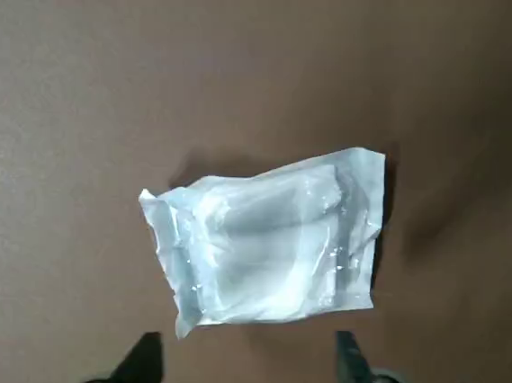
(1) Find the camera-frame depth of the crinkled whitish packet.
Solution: 167 mm
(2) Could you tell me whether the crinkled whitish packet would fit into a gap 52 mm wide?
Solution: No
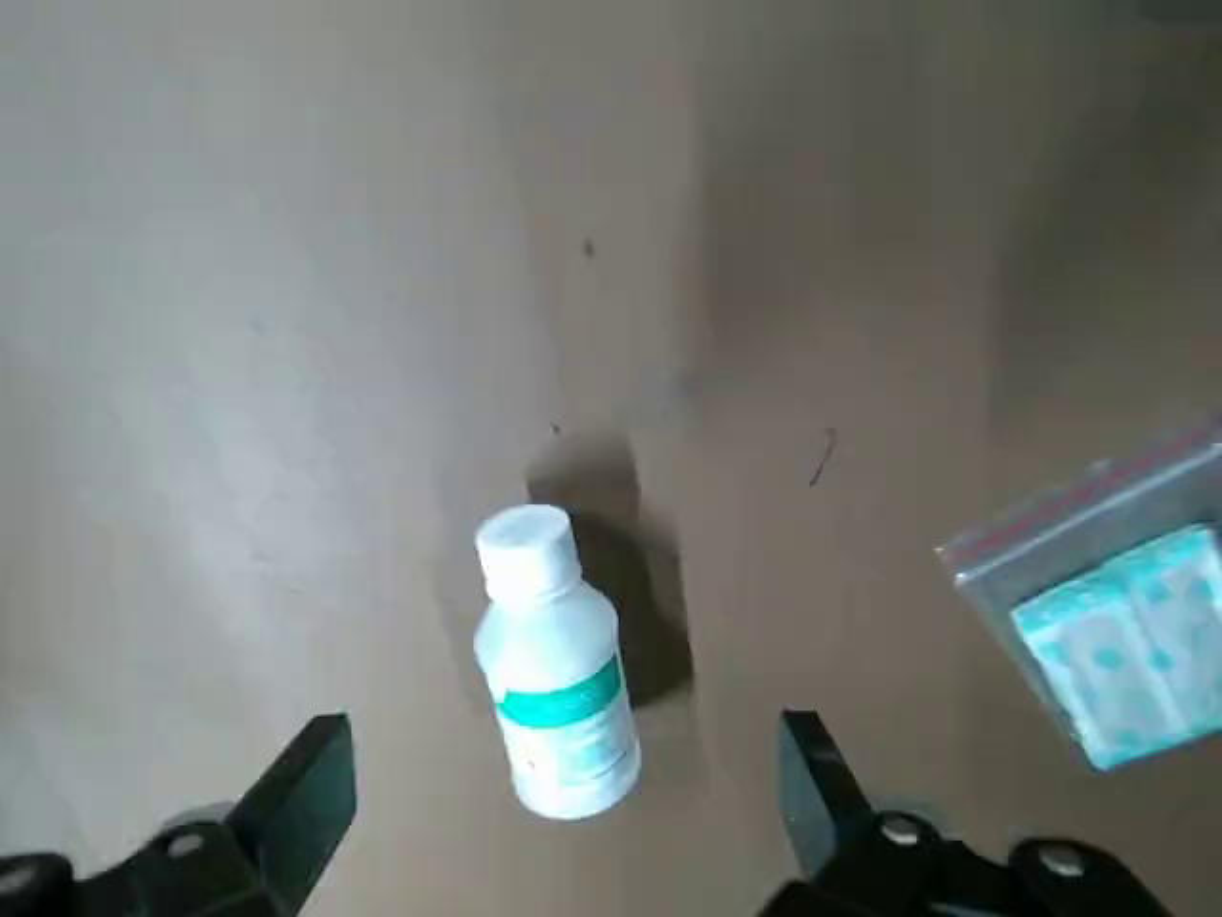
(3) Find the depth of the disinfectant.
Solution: 223 mm
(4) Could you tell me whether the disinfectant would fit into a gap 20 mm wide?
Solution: No
